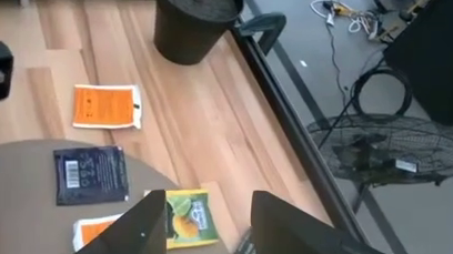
In gripper-forward terms, how far away is the orange-and-white packet at (109, 104) from the tips?
[1] 335 millimeters
[2] 913 millimeters
[3] 553 millimeters
[1] 335 millimeters
sideways offset the orange-and-white packet at (109, 104) vs gripper
[1] left: 97 millimeters
[2] right: 97 millimeters
[1] left: 97 millimeters
